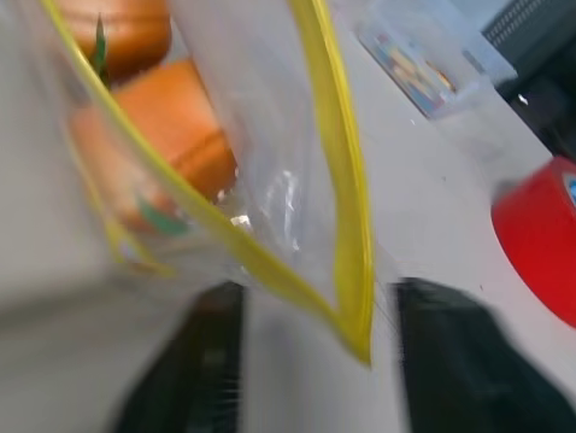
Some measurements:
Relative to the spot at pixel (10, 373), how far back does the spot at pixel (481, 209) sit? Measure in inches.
8.6 in
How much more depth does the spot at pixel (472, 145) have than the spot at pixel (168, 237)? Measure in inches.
10.4 in
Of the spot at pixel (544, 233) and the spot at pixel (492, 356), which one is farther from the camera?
The spot at pixel (544, 233)
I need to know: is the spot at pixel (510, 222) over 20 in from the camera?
No
